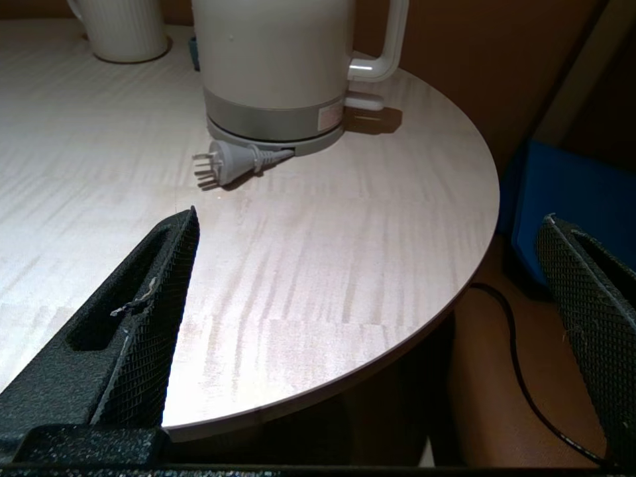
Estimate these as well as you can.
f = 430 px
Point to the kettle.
<276, 67>
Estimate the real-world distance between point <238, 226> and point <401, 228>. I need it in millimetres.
128 mm
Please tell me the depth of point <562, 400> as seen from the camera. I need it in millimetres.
562 mm
